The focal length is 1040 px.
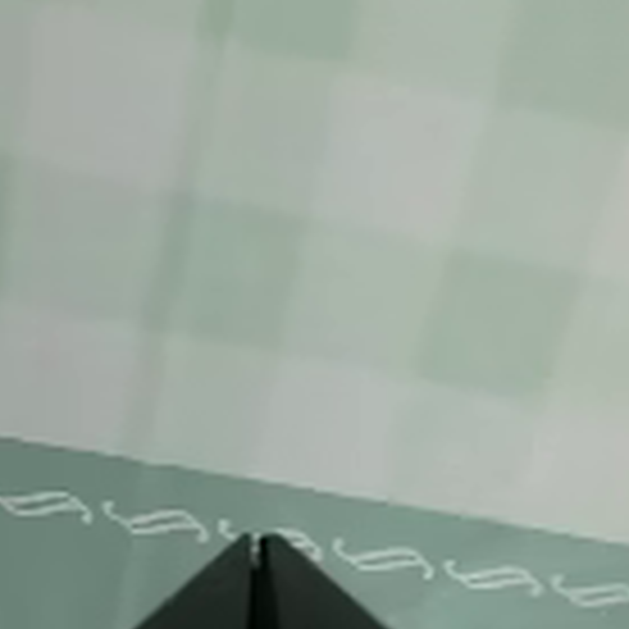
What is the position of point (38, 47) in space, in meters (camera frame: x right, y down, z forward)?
(-0.073, -0.070, 0.275)

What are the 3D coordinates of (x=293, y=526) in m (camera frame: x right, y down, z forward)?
(-0.006, 0.066, 0.325)

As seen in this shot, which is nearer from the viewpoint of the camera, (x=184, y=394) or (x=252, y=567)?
(x=252, y=567)

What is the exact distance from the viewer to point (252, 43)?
281 millimetres

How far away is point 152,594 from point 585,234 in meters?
0.172

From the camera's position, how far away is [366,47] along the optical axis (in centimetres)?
28.5

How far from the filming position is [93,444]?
1.014ft

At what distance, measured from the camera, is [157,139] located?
28.6cm

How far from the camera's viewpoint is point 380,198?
298 mm

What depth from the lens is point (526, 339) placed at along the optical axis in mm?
315

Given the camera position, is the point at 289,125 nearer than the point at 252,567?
No

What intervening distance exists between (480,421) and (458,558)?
48 mm

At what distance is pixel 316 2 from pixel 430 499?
152 mm

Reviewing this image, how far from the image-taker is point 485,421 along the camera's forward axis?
1.054 feet

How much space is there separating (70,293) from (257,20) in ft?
0.300

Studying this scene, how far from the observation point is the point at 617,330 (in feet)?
1.042

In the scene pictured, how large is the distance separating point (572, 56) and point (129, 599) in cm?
20.8

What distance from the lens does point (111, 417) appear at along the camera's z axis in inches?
12.09

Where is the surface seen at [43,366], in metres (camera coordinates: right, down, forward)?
(-0.079, 0.015, 0.301)

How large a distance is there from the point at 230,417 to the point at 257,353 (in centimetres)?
2.2
